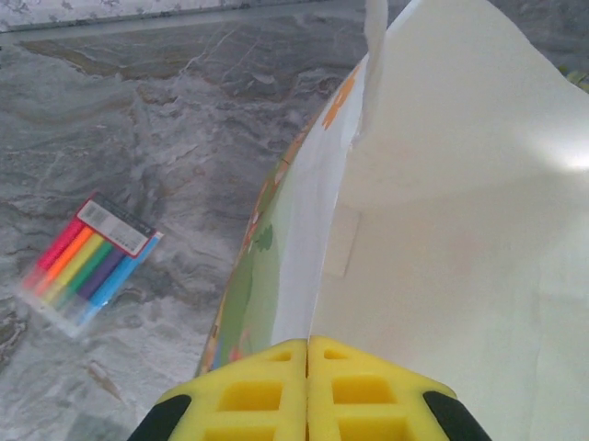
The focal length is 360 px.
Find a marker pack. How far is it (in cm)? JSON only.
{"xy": [105, 241], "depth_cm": 38.6}
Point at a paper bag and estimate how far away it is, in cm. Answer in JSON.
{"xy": [456, 266], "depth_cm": 30.6}
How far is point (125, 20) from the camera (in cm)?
49.9
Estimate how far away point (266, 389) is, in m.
0.071
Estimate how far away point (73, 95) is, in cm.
45.7
